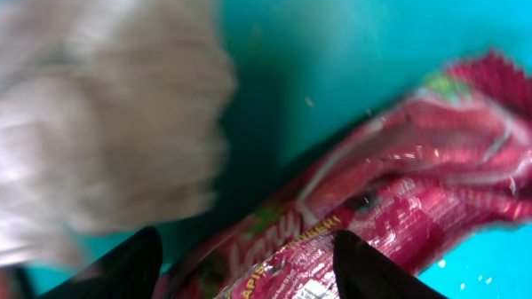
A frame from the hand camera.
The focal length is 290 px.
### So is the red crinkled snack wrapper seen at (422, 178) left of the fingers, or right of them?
Right.

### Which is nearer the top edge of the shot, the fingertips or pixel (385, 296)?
The fingertips.

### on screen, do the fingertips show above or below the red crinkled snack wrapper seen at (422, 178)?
Below.

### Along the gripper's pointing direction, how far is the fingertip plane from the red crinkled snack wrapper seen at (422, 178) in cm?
1.0 cm.

